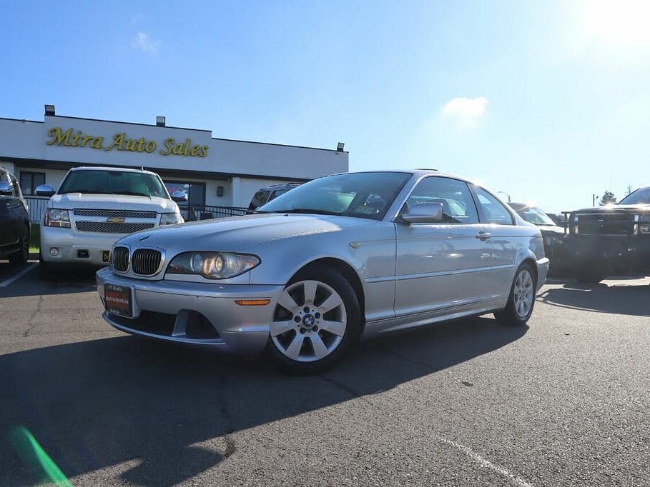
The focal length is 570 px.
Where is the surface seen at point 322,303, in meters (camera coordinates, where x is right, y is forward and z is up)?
(-0.01, 3.77, -0.40)

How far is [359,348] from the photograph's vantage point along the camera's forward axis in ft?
15.2

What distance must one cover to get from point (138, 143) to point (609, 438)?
85.2 ft

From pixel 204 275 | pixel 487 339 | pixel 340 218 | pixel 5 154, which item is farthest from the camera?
pixel 5 154

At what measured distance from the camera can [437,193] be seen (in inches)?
201

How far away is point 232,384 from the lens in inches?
139

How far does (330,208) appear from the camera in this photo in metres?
4.66

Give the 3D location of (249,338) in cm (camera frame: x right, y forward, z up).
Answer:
(-46, 345, -58)

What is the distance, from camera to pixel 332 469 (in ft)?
7.99

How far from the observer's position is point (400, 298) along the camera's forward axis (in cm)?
430

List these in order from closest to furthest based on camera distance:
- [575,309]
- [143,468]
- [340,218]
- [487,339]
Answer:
[143,468] → [340,218] → [487,339] → [575,309]

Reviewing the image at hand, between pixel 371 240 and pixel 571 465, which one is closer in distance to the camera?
pixel 571 465

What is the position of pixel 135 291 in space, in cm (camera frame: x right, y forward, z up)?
(-123, 371, -31)

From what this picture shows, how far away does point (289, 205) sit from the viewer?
16.3 ft

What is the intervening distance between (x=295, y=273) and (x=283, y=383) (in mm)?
695

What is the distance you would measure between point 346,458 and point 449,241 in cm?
262

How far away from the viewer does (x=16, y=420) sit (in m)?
2.88

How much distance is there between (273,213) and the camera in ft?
15.5

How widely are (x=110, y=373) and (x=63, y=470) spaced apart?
4.64 ft

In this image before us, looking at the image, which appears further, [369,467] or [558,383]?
[558,383]

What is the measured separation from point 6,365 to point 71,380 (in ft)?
2.08

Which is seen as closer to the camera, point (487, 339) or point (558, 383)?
point (558, 383)

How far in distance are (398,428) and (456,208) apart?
2764mm
